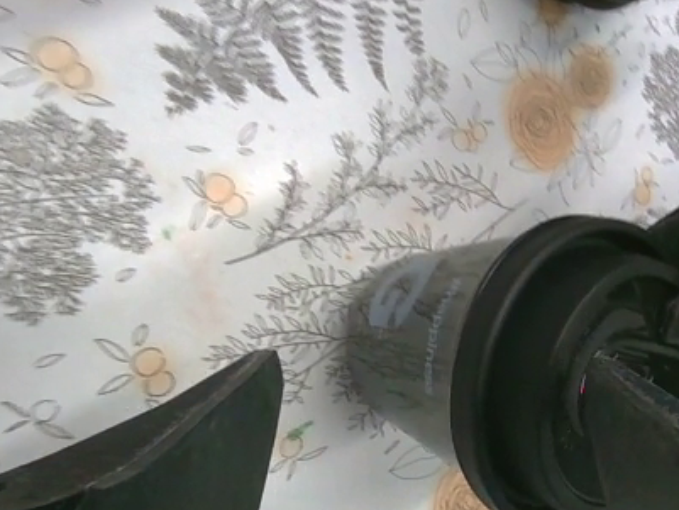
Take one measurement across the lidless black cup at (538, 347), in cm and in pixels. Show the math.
Real size ≈ 8.5 cm
Endpoints: (432, 451), (648, 242)
Size in pixels = √((648 − 432)² + (451 − 242)²) = 301 px
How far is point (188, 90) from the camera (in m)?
0.22
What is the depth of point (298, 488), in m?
0.24
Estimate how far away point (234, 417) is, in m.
0.12
